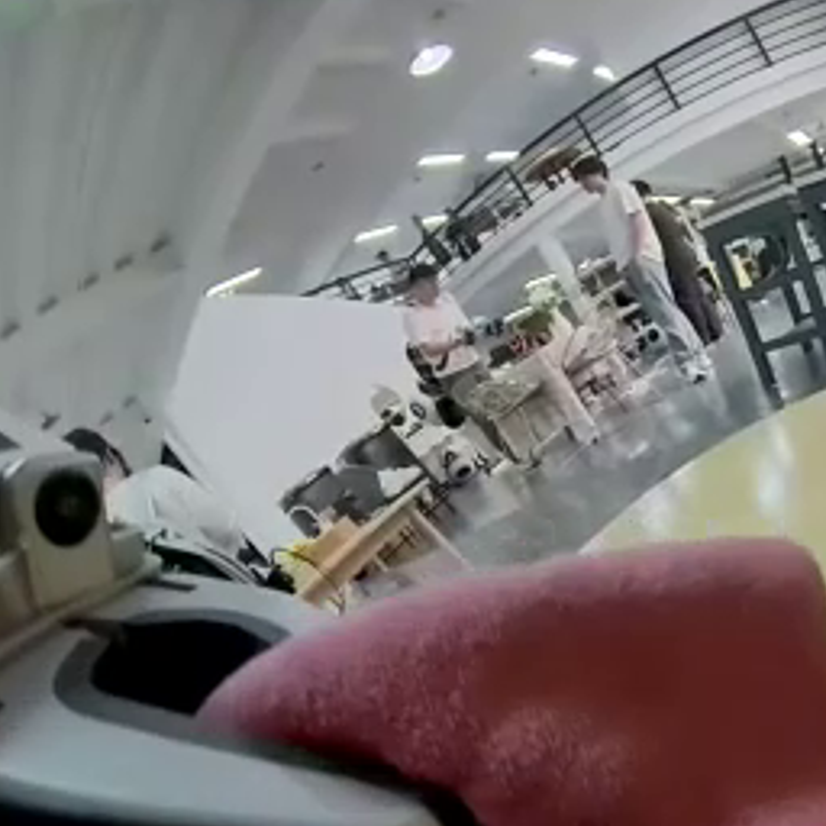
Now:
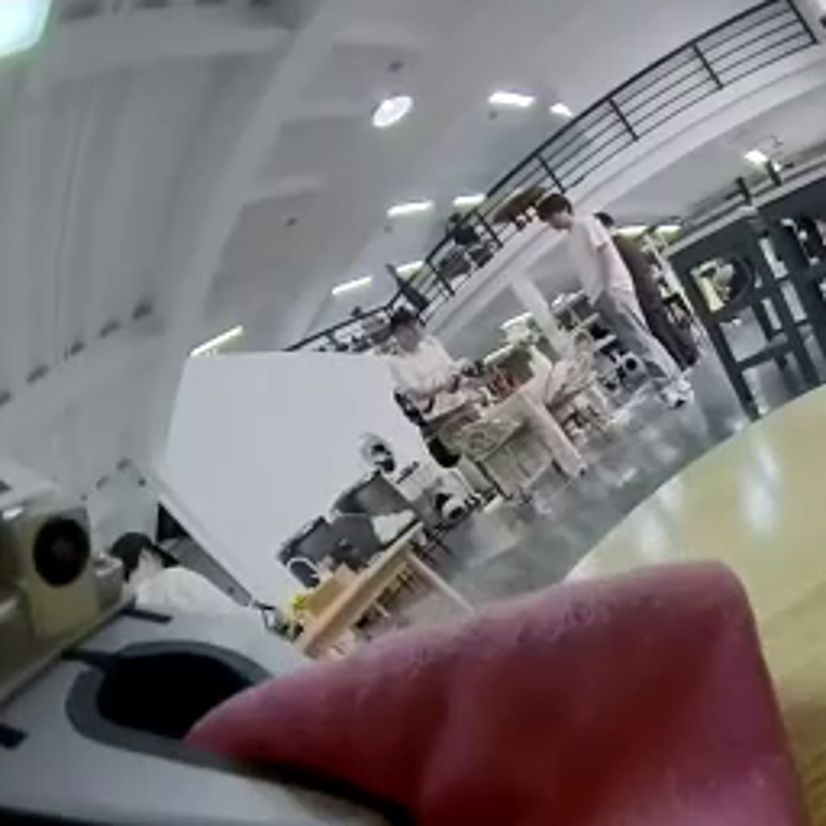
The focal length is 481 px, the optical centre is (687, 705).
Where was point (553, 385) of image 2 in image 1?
[572, 350]
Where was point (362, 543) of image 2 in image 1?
[367, 496]
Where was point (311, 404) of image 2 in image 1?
[324, 352]
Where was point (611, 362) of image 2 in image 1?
[633, 332]
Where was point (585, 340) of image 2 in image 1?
[608, 307]
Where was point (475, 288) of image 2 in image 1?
[501, 246]
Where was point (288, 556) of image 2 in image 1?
[290, 504]
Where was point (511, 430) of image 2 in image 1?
[526, 392]
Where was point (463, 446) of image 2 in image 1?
[475, 405]
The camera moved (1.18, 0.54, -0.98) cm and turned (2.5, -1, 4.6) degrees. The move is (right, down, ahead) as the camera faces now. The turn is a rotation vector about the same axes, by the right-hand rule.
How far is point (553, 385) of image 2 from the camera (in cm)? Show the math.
Same point in image 1: (572, 350)
Lens distortion: too large to triangulate
Depth by eye ≈ 283.5 cm
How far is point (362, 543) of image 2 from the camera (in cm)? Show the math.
Same point in image 1: (367, 496)
Lens distortion: too large to triangulate
Depth by eye ≈ 337.6 cm
